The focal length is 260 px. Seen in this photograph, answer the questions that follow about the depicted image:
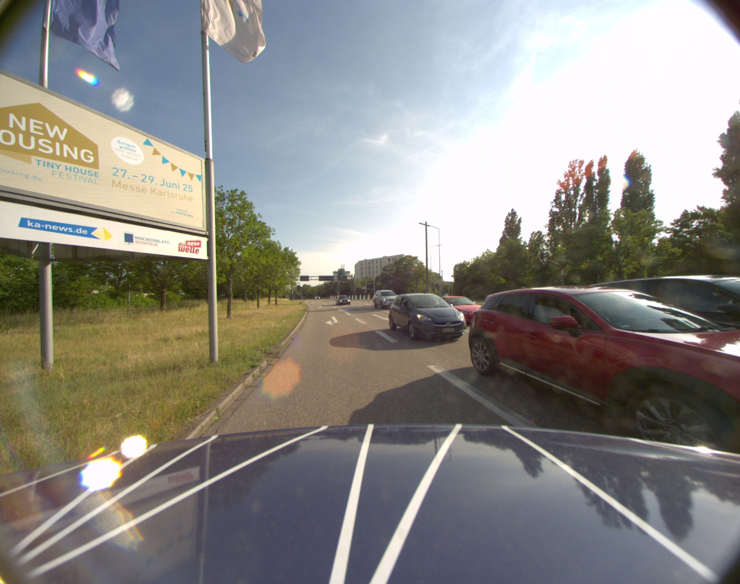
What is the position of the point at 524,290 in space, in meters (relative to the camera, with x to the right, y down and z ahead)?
(24.20, -0.73, 41.04)

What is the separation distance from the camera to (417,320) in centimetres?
790

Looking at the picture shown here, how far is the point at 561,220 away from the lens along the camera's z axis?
60220mm

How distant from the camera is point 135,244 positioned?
14.3 ft

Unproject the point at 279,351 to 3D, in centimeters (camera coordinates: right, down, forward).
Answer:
(-277, 172, 785)

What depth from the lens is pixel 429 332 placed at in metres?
7.51

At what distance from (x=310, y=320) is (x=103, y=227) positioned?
1390cm

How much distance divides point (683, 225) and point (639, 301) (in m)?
56.0

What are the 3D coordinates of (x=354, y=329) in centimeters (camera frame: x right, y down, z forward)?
(-81, 162, 1217)

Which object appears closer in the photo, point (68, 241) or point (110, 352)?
point (68, 241)

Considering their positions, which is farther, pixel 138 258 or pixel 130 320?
pixel 130 320

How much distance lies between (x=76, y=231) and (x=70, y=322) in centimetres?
1694

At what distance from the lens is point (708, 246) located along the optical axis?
3561 centimetres

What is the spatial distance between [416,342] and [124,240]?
23.2ft

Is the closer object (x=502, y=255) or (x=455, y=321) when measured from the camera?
(x=455, y=321)

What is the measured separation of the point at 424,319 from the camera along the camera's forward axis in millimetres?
7812

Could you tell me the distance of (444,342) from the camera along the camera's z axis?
26.4 ft

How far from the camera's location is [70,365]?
22.0 ft

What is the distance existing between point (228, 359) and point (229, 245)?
500 inches

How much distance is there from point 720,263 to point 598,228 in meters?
29.1

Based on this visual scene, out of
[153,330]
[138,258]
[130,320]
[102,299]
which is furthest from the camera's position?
[102,299]

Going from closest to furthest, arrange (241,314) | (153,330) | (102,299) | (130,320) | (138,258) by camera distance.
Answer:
1. (138,258)
2. (153,330)
3. (130,320)
4. (241,314)
5. (102,299)

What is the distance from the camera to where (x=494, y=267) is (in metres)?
49.5
